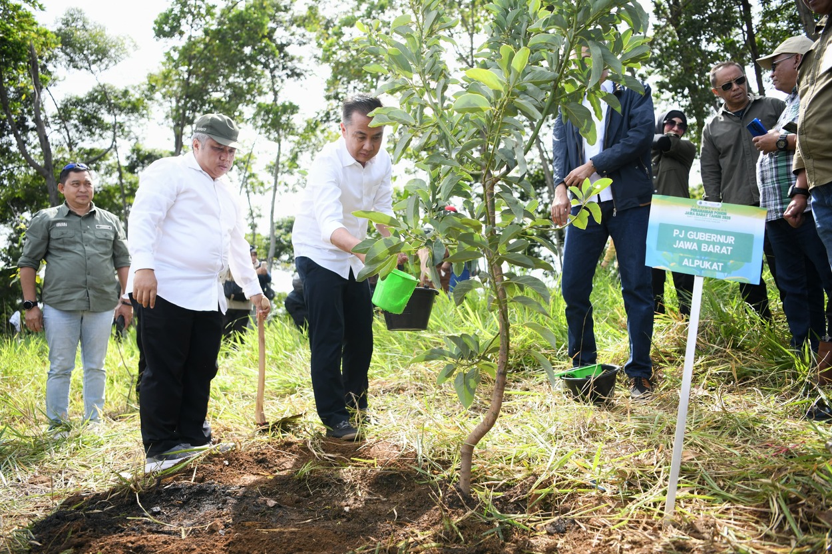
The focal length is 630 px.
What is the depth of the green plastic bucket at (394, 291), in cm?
294.7
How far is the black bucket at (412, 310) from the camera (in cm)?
330.7
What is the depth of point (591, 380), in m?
3.24
